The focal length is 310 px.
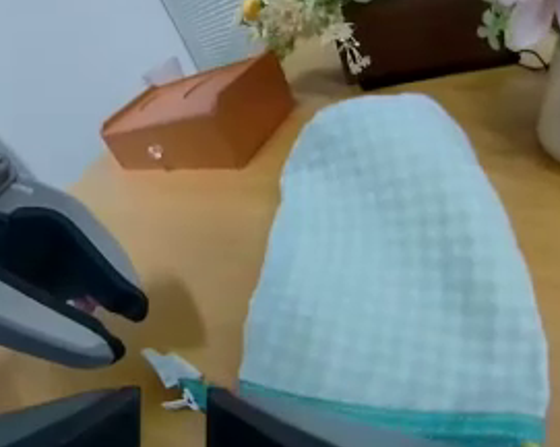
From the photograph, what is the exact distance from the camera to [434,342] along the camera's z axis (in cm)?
13.8

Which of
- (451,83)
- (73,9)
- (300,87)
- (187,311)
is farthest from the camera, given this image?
(73,9)

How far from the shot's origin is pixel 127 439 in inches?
3.24

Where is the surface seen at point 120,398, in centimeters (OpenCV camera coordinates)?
(-5.0, 5.9, 8.5)

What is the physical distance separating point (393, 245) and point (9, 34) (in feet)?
6.05

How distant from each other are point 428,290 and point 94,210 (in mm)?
421

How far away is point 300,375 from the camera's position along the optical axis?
5.70 inches

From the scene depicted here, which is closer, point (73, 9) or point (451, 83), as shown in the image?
point (451, 83)

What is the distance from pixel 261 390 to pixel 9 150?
1826mm

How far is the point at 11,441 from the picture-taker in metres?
0.04

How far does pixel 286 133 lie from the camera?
1.218ft

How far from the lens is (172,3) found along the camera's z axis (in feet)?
4.23

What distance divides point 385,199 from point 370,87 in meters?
0.28

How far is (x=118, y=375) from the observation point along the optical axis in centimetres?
18.1

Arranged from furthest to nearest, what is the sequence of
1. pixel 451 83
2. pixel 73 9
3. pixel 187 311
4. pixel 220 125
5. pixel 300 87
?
1. pixel 73 9
2. pixel 300 87
3. pixel 451 83
4. pixel 220 125
5. pixel 187 311

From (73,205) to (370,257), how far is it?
0.17 metres

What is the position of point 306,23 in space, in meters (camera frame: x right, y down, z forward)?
(0.038, -0.207, 0.310)

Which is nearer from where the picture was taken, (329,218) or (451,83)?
(329,218)

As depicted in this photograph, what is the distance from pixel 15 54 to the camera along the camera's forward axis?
3.544ft

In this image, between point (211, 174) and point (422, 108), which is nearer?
point (422, 108)

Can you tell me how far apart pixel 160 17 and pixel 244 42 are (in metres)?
0.61

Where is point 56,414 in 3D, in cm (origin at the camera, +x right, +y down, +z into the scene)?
(-5.8, 5.4, 6.2)

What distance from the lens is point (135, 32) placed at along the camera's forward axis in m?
1.38
